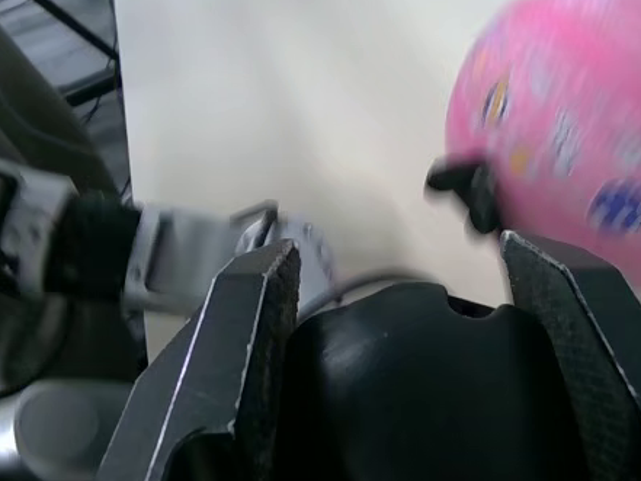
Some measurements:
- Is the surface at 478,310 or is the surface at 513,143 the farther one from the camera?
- The surface at 513,143
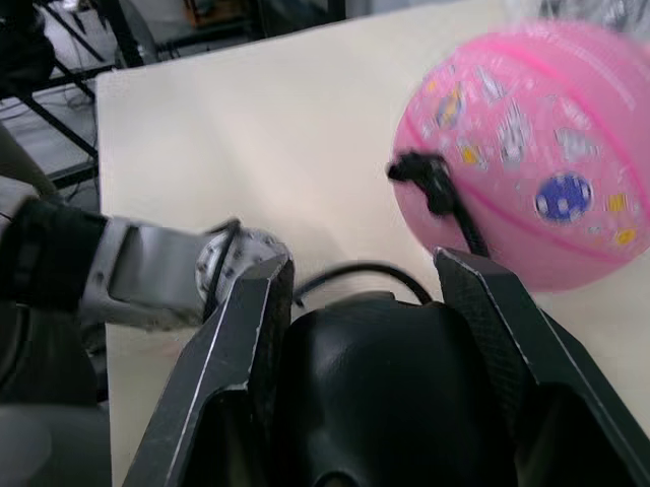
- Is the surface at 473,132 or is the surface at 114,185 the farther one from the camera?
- The surface at 114,185
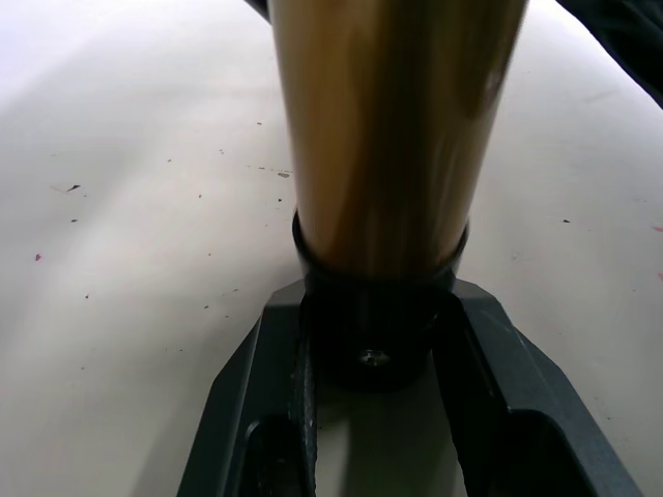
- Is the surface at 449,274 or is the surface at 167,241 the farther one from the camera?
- The surface at 167,241
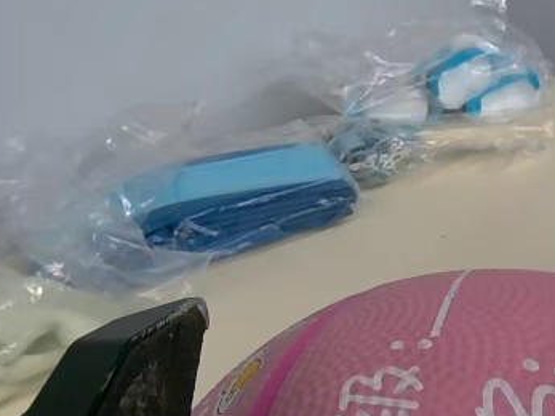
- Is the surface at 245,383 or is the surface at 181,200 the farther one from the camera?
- The surface at 181,200
